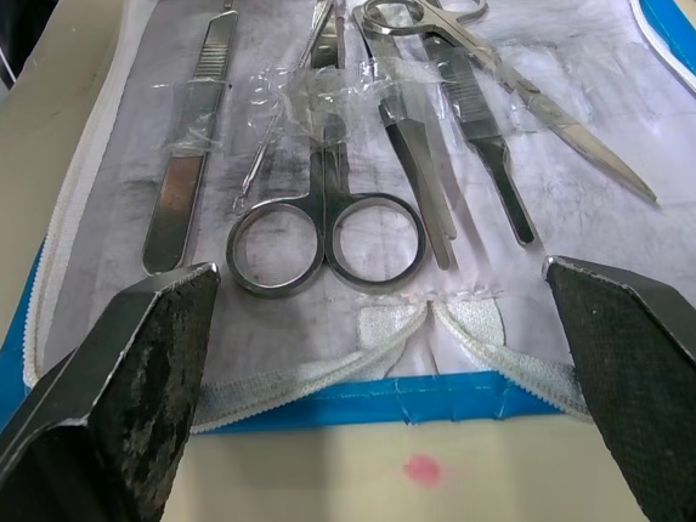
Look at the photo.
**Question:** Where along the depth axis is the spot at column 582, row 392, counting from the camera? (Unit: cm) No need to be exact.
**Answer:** 9

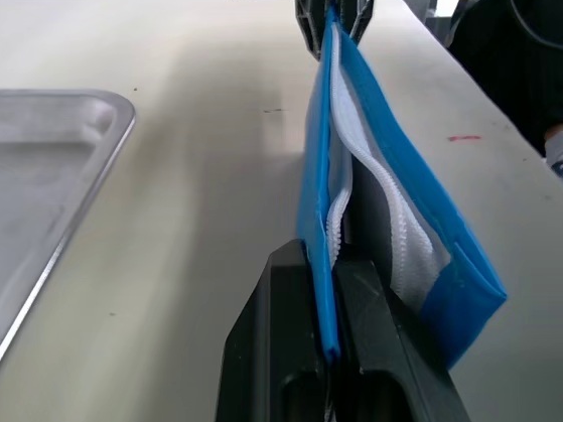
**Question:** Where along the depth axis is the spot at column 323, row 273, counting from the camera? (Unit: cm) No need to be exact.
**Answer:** 7

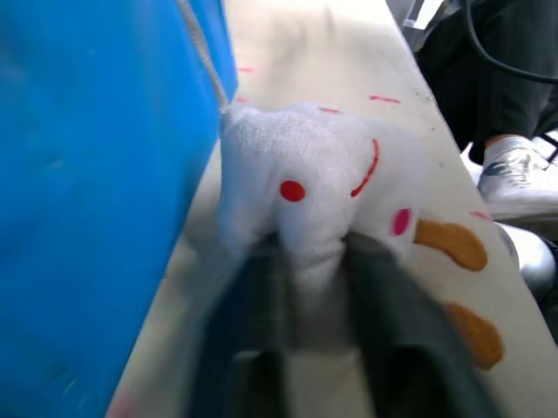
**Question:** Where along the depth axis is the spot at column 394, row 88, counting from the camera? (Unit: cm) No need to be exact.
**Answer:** 21

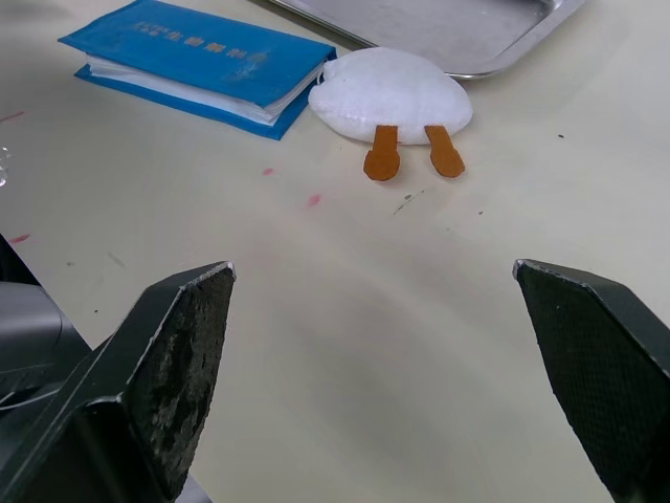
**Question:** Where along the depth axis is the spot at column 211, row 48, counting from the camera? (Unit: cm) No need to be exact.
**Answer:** 28

